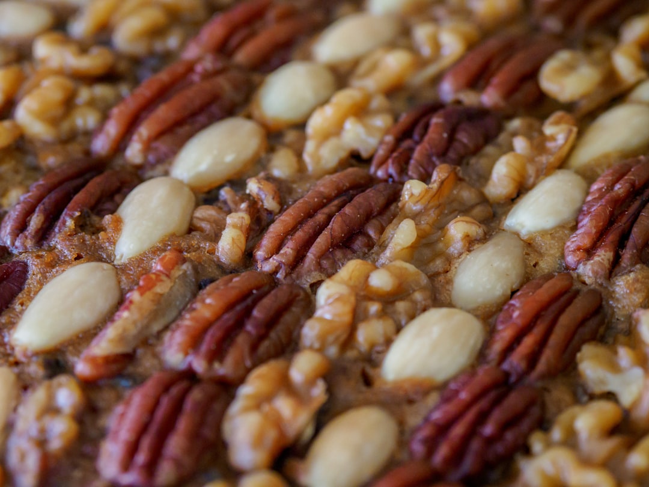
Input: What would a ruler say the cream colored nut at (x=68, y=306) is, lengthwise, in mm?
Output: About 21 millimetres.
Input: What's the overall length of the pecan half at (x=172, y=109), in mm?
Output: 33 millimetres.
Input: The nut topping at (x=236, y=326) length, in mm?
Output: Roughly 25 millimetres at its longest.
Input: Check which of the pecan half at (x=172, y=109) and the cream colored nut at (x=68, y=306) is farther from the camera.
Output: Probably the pecan half.
